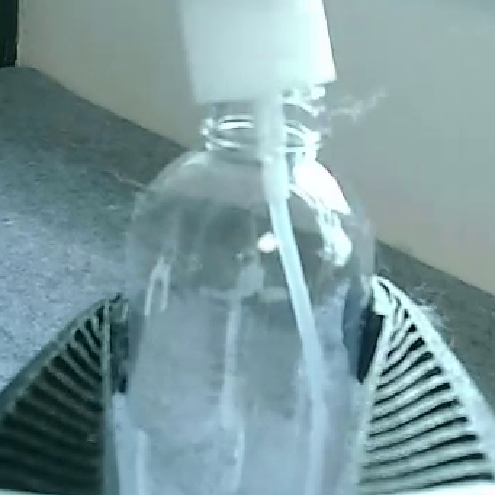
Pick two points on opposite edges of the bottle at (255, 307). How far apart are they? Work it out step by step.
Physical size ~ 4.2 cm
Edges: (130, 300), (362, 314)
Apparent size = sqrt((362 - 130)**2 + (314 - 300)**2) = 232 px
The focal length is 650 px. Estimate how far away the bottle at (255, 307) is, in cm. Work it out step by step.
Depth = focal length * physical size / apparent size = 650 * 4.2 / 232 = 11.8 cm
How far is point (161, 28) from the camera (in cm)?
66.0
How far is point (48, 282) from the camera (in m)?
0.426
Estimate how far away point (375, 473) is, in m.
0.087
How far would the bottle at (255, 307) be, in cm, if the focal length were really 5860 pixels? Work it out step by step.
Depth = focal length * physical size / apparent size = 5860 * 4.2 / 232 = 106.1 cm
